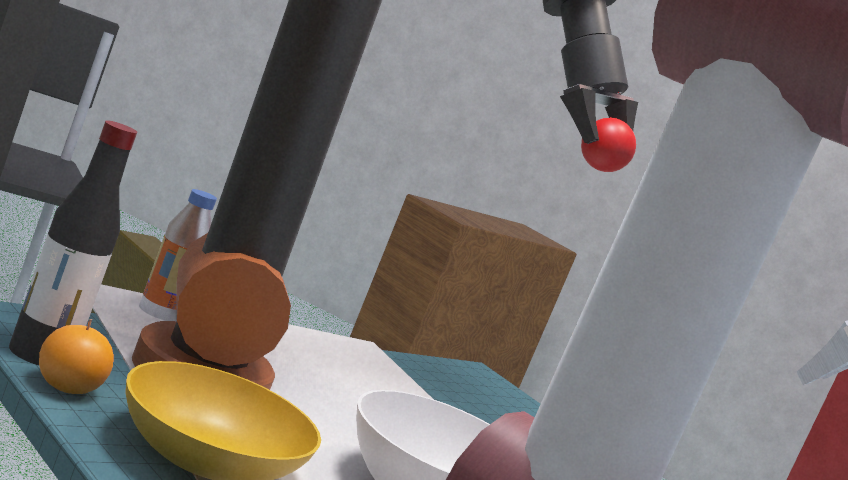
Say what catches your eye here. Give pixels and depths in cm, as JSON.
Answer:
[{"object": "bowl", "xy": [219, 422], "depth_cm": 105.6}, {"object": "ball", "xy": [610, 146], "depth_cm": 116.6}]

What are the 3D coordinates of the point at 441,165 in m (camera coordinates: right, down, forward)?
(0.065, -0.279, 4.278)

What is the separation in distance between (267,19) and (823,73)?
159.85 inches

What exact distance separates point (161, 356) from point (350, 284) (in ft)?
10.87

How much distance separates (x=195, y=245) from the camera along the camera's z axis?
3.840ft

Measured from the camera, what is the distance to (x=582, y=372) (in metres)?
0.63

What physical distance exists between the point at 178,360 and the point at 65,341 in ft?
0.42

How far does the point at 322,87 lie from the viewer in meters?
1.08

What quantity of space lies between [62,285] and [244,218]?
0.583ft

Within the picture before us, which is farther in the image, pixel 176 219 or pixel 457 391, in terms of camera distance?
pixel 457 391

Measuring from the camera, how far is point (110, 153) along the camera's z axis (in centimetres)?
103.3

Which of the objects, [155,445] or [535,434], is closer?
[535,434]

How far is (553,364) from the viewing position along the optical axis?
164.72 inches

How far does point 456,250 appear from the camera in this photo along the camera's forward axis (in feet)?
10.07

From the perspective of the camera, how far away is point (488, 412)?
145.9 centimetres

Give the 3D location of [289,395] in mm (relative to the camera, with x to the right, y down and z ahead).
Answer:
(-145, 167, 1230)

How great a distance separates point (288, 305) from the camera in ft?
3.63

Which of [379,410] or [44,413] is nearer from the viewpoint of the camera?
[44,413]
